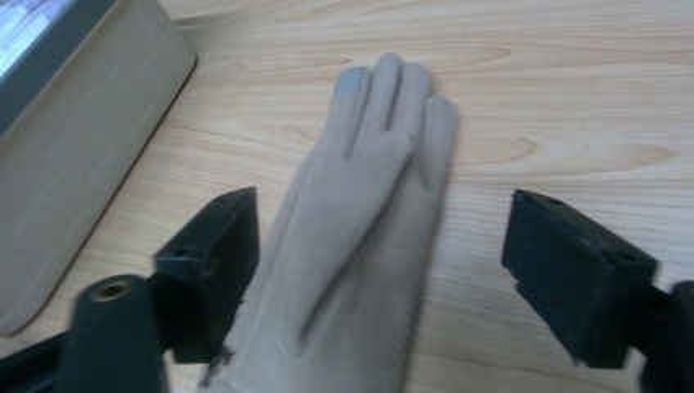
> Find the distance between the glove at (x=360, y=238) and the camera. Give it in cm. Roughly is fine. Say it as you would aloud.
Fifteen centimetres.
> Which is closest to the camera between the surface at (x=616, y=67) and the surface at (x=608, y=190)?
The surface at (x=608, y=190).
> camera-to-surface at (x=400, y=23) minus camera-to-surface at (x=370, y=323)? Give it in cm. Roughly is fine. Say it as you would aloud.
Ten centimetres.
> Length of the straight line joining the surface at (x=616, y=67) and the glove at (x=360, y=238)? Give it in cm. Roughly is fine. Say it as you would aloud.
Fifteen centimetres.
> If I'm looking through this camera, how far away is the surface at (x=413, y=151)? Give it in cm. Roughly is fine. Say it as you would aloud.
Seventeen centimetres.
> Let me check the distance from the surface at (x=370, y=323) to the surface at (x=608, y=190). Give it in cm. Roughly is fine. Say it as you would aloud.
Eleven centimetres.
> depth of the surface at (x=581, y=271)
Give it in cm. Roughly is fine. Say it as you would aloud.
Seven centimetres.
